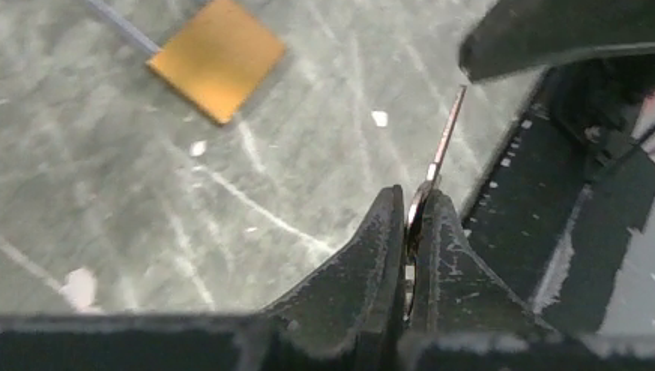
the larger brass padlock at (215,54) vs point (628,226), which is further away
[A] the larger brass padlock at (215,54)
[B] point (628,226)
=> [B] point (628,226)
What is the Euclidean distance between the larger brass padlock at (215,54) and point (594,187)?
[A] 27 centimeters
[B] 12 centimeters
[C] 59 centimeters
=> [A] 27 centimeters
Which is nearer to the camera, would you say: point (196,141) or point (597,199)?
[A] point (196,141)
[B] point (597,199)
=> [A] point (196,141)
Estimate the true distance between point (628,226) and point (196,141).
[A] 17 centimeters
[B] 30 centimeters
=> [B] 30 centimeters
Along the viewing direction, how far away is point (257,77)?
[A] 33 centimeters
[B] 16 centimeters
=> [A] 33 centimeters
Depth of point (624,293) from the viewer?
[A] 42 centimeters
[B] 28 centimeters
=> [A] 42 centimeters
Can you estimate how far point (597,199) is from point (179,135)?
[A] 13 centimeters
[B] 28 centimeters
=> [B] 28 centimeters
What's the range from the camera to point (179,135)?
[A] 33 centimeters
[B] 17 centimeters
=> [A] 33 centimeters
